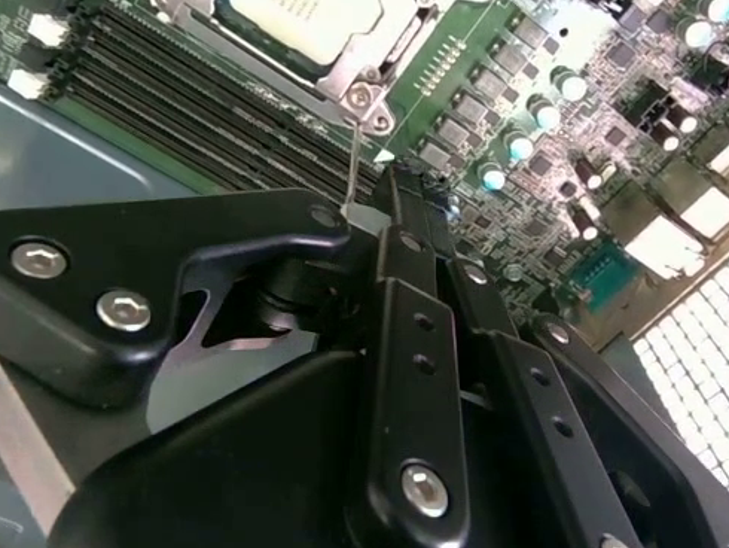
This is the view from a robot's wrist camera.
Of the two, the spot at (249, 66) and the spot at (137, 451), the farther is the spot at (249, 66).
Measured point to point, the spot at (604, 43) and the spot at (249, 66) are 11.9 cm apart.
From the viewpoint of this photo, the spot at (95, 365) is 6.7 cm away.
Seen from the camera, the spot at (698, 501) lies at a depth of 8.6 cm.
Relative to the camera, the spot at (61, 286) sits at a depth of 7.1 cm.
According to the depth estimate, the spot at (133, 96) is 20.2 cm from the camera.
